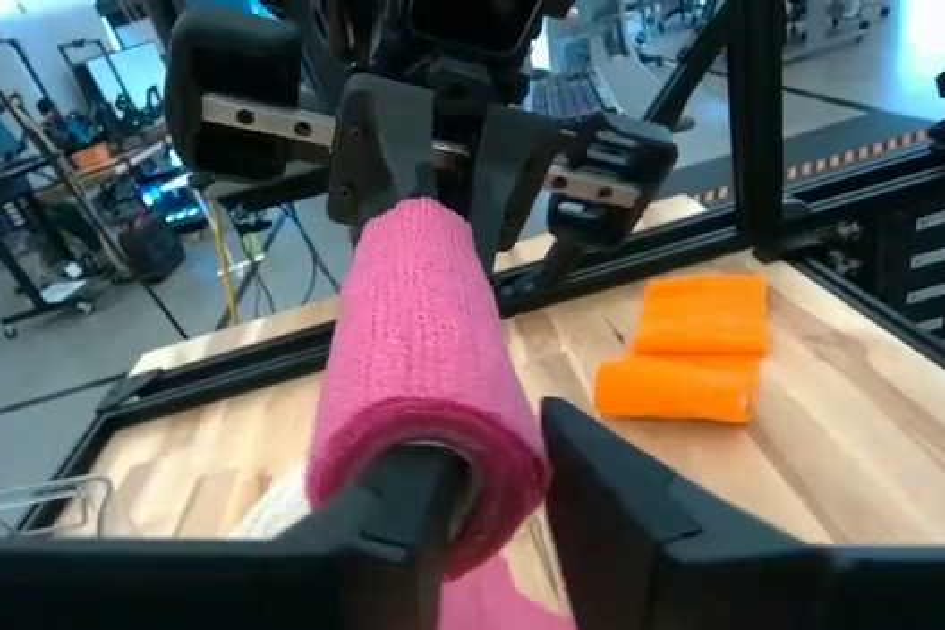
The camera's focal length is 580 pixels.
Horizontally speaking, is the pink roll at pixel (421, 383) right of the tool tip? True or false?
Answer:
false
